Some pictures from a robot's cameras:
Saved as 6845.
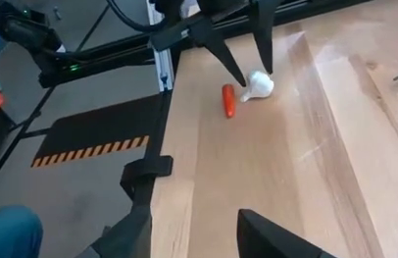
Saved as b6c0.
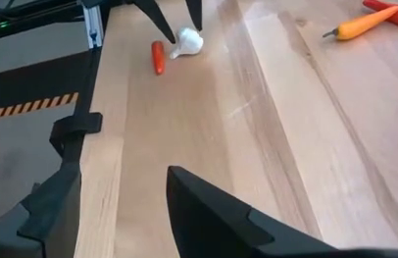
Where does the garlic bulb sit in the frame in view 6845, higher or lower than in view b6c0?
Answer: lower
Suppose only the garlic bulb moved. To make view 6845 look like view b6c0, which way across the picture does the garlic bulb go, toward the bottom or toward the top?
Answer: toward the top
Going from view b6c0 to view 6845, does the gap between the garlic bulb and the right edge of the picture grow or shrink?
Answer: shrink
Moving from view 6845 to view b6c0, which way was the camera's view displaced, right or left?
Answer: right
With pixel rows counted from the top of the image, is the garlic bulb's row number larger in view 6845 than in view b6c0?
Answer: yes
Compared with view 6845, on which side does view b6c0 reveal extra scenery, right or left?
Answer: right
